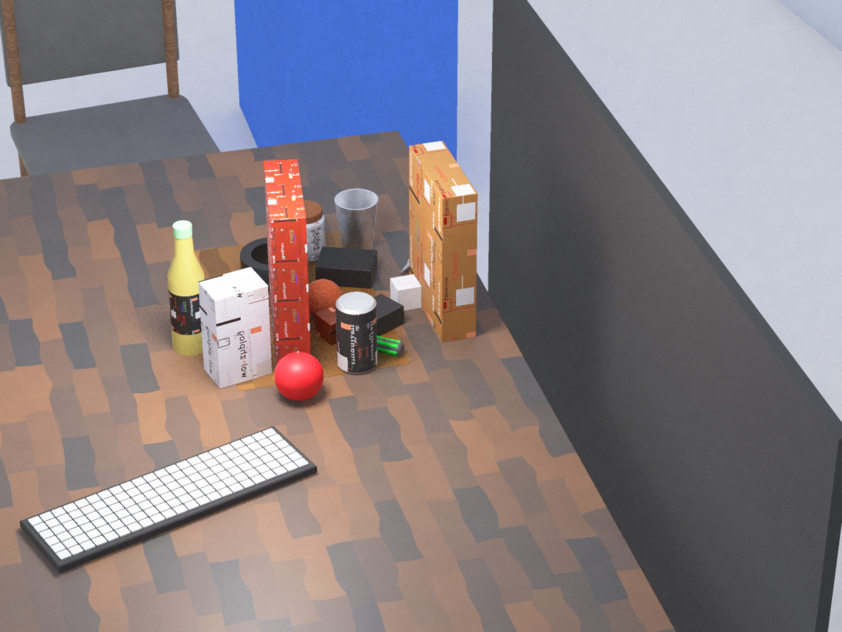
What's the distance from my viewpoint to the box at (235,327)? A rough figure will do.
The camera is 11 feet from the box at (235,327).

Checking: how far is the keyboard at (166,498) from the box at (235,327)? A rough figure will do.
Best guess: 1 foot.

What's the depth to the can at (356,333)? A rough figure will do.
11 feet.

In this photo, does the keyboard at (166,498) lie less than 26 feet from the point the shot was taken from? Write 1 for yes and 0 for no.
1

For this image, is pixel (333,291) less than 7 feet away from the camera? Write 1 for yes and 0 for no.
0

What distance is pixel (501,478) from the camera at? A rough figure will do.
Around 11 feet.

